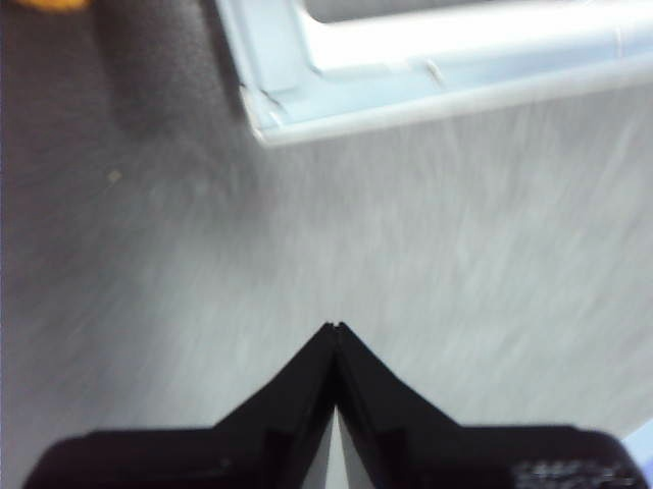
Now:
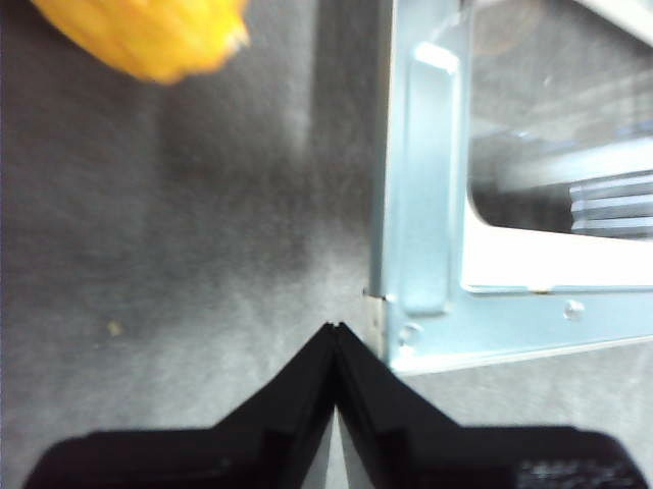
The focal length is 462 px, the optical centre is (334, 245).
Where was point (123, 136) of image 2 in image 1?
[72, 57]
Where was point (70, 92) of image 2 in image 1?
[31, 38]
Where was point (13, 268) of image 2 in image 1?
[32, 154]
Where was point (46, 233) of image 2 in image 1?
[45, 129]
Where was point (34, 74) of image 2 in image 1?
[7, 34]
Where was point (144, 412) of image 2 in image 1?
[146, 234]
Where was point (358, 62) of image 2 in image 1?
out of view
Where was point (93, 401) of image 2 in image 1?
[110, 230]
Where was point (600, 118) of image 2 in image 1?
out of view
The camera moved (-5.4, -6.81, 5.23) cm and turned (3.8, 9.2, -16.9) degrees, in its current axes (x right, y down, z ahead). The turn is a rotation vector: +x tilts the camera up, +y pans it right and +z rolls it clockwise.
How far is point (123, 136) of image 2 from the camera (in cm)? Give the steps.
Same point in image 1: (72, 57)
Lens distortion: small
Corrected for the turn = (72, 57) rotated by (-3.8, -9.2, 16.9) degrees = (45, -8)
Disparity in y = -8 - 136 = -144 px
Pixels from centre = -8 - 245 = -253 px
Depth = (focal length · move down - pixels from centre · move ahead) / disparity = (462 · (-6.81) - (-253) · 5.23) / (-144) = (-3146.22 - (-1323.19)) / (-144) = -1823.03 / (-144) = 12.7 cm
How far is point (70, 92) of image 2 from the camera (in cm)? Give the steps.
Same point in image 1: (31, 38)
Lens distortion: small
Corrected for the turn = (31, 38) rotated by (-3.8, -9.2, 16.9) degrees = (6, -43)
Disparity in y = -43 - 92 = -135 px
Pixels from centre = -43 - 245 = -288 px
Depth = (focal length · move down - pixels from centre · move ahead) / disparity = (462 · (-6.81) - (-288) · 5.23) / (-135) = (-3146.22 - (-1506.24)) / (-135) = -1639.98 / (-135) = 12.1 cm
